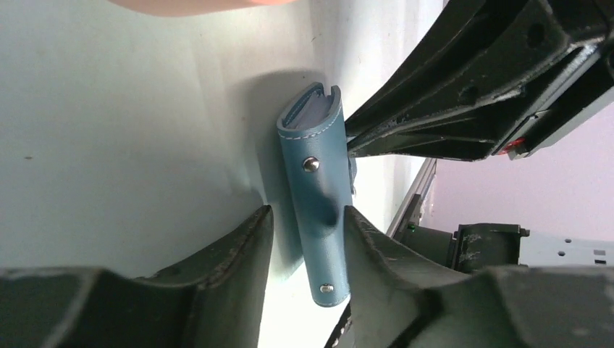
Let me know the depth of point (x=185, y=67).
~10.1 centimetres

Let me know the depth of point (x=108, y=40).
~8.0 centimetres

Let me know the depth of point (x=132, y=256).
~9.4 centimetres

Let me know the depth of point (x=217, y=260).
~8.2 centimetres

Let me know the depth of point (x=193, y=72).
~10.4 centimetres

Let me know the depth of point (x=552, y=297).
~3.1 centimetres

